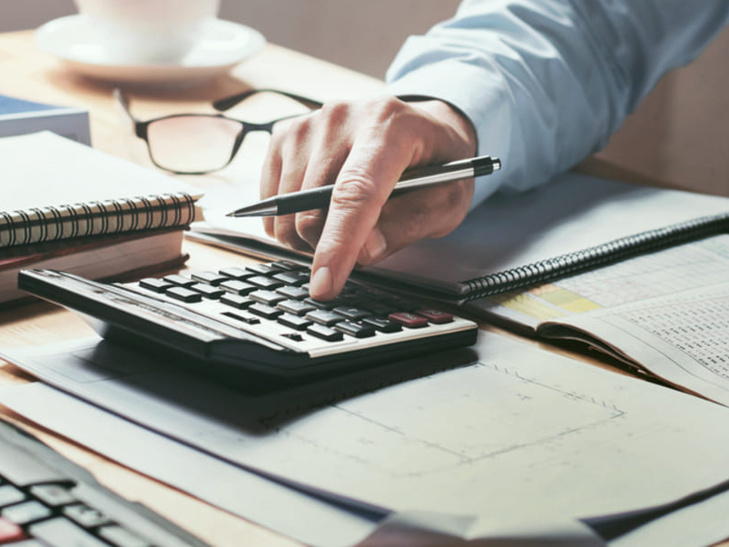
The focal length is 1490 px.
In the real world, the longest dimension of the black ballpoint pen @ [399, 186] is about 5.2 inches.
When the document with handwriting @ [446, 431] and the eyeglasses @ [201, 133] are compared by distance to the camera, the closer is the document with handwriting.
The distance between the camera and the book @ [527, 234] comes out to 30.6 inches.
